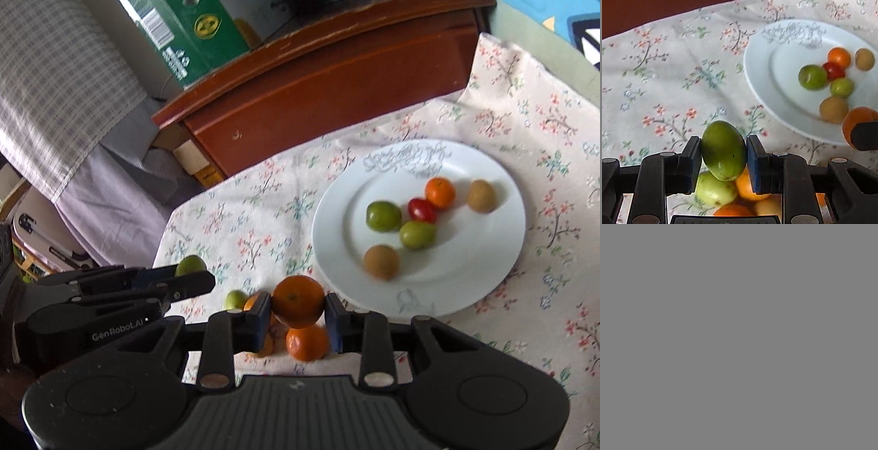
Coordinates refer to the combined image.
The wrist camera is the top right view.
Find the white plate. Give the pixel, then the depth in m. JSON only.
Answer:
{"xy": [762, 59], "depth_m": 0.311}

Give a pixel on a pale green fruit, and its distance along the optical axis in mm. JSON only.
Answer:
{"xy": [714, 187], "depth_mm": 204}

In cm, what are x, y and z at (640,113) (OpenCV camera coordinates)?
(-10.0, 0.3, 26.3)

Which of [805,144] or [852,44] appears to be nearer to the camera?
[805,144]

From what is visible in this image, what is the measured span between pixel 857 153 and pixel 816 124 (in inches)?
2.11

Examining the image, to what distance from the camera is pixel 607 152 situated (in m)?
0.232

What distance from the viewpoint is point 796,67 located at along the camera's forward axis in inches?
12.58

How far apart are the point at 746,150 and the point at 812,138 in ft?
0.376

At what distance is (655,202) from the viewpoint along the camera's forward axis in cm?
7.2

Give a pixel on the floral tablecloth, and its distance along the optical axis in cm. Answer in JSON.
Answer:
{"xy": [638, 87], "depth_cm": 28.0}

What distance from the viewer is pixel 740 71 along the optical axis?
31.0cm

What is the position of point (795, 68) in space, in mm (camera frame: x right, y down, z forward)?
(67, -51, 318)

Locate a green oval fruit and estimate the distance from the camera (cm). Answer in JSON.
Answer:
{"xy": [724, 151], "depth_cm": 14.6}

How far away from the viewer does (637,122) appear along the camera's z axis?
256mm

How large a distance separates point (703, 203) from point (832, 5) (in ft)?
1.233

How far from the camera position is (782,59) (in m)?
0.325

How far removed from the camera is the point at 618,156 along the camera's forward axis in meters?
0.232

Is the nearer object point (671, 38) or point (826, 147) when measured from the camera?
point (826, 147)

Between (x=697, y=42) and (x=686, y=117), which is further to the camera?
(x=697, y=42)

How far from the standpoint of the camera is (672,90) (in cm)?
28.3

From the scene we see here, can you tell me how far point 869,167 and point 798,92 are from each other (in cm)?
11.3
